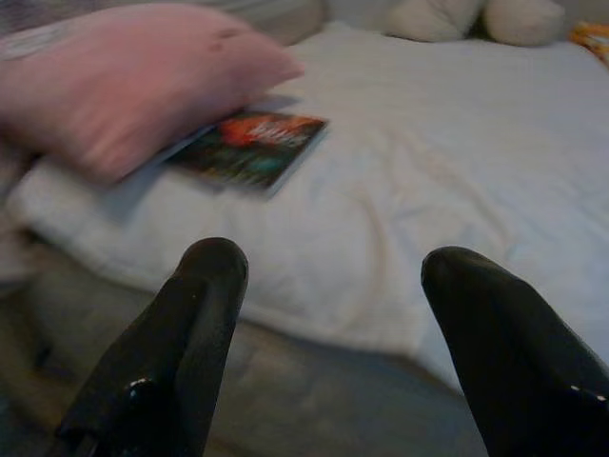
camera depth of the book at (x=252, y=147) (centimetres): 47.4
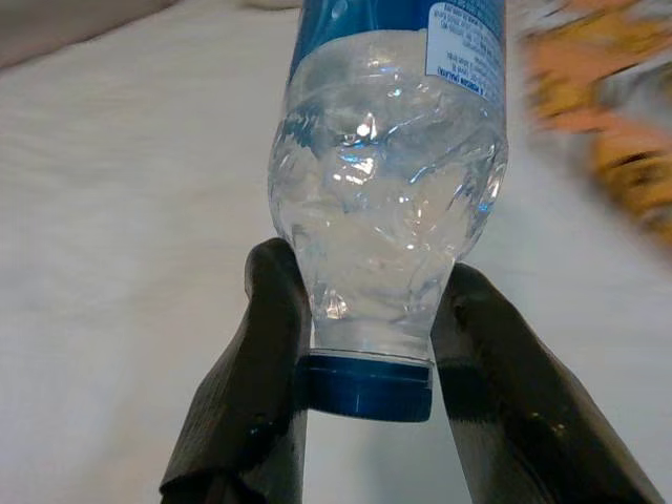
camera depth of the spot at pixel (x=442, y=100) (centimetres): 9.7
